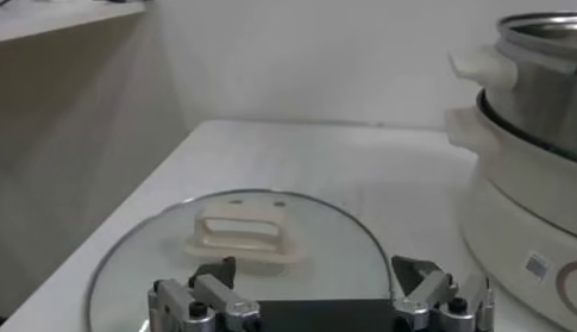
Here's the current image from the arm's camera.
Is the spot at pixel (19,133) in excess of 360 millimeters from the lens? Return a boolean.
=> True
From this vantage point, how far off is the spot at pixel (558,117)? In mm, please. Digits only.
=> 274
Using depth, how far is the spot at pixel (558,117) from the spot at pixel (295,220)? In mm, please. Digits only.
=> 276
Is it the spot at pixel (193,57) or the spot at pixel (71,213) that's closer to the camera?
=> spot at pixel (193,57)
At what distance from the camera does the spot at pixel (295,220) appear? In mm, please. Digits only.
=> 457
